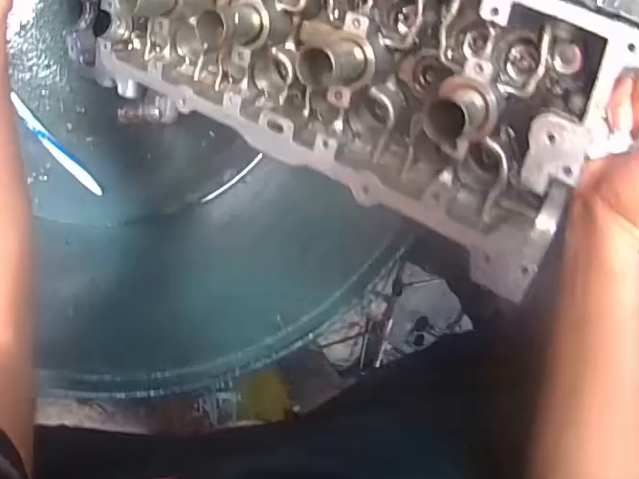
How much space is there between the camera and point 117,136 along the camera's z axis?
0.610 m

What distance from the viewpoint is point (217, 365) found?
19.25 inches

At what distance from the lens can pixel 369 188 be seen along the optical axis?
395 mm

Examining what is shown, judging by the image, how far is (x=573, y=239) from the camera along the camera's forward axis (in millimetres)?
337

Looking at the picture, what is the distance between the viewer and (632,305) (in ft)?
1.036

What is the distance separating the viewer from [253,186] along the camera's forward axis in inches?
26.49

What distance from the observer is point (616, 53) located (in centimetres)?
28.3

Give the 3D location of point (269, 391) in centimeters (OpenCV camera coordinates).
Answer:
(-5.8, 19.6, 74.2)

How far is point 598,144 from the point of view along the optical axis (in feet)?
1.069

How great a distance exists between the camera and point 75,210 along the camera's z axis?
0.627 m
